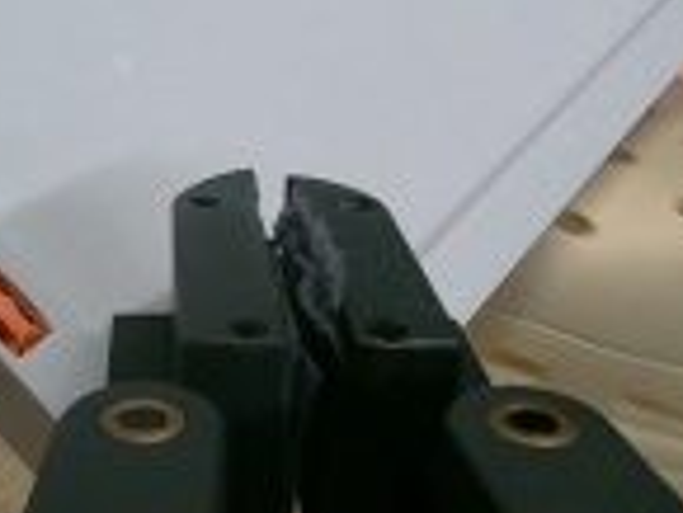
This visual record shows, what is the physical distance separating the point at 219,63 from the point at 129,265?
34 mm

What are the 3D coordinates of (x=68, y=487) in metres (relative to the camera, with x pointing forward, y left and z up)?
(0.063, 0.017, -0.015)

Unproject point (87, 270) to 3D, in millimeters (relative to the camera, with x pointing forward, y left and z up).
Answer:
(108, 28, -2)

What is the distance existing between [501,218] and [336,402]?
0.209 ft

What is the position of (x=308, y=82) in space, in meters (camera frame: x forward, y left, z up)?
(0.137, 0.005, 0.023)

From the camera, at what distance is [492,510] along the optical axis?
6.7 centimetres

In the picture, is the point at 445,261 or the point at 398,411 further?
the point at 445,261

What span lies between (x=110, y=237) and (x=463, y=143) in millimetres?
56

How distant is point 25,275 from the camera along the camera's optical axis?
0.328 ft

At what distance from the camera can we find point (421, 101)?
0.479 feet

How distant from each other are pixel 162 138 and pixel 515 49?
6.5cm

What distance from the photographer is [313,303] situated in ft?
0.296

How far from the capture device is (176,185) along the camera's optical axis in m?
0.119

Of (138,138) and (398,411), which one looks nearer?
(398,411)

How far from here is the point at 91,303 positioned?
10.6 cm

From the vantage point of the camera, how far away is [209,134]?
12.5 cm

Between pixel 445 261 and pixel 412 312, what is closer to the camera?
pixel 412 312

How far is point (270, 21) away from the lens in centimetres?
13.9

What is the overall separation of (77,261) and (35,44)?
2.9cm

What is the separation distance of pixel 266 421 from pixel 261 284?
0.039ft

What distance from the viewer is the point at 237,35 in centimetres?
13.5
